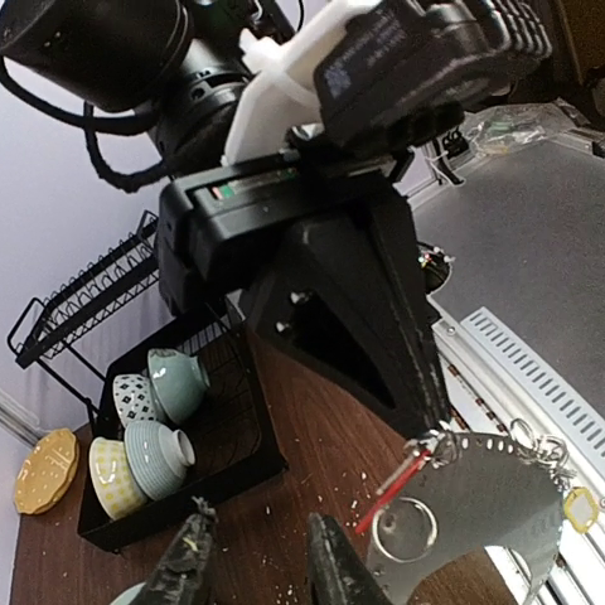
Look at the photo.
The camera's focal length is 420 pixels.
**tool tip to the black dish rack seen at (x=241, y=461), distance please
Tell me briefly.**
approx 13.9 inches

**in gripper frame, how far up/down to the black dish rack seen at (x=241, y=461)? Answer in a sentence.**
You'd move 9.2 inches down.

